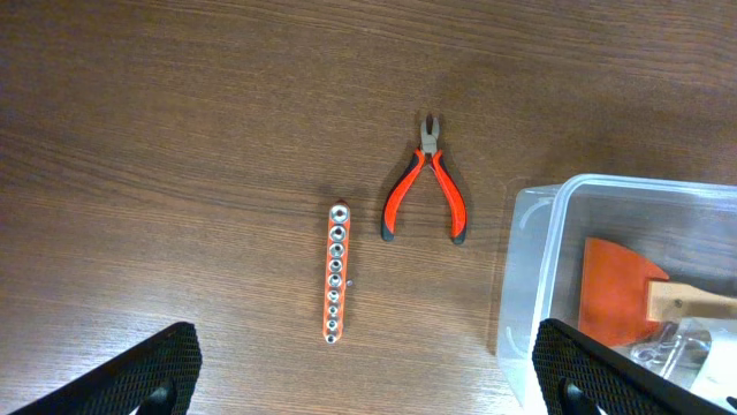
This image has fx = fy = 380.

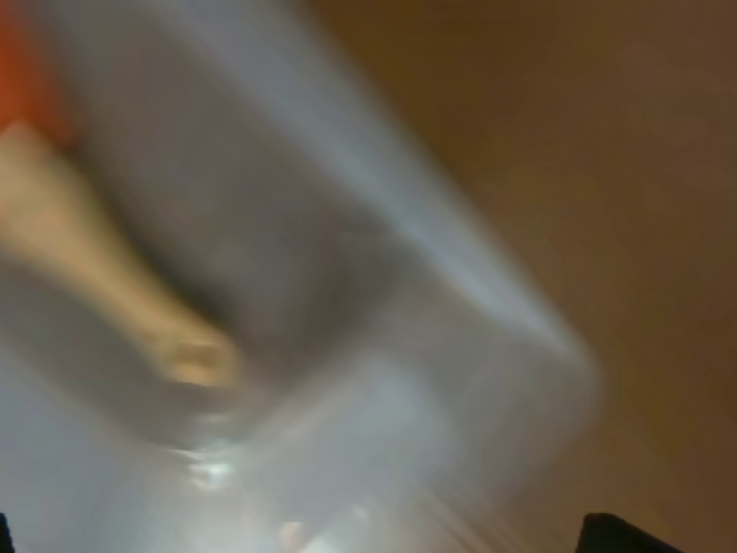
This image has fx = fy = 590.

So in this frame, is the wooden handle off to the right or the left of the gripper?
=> left
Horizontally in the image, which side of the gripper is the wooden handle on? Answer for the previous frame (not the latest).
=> right
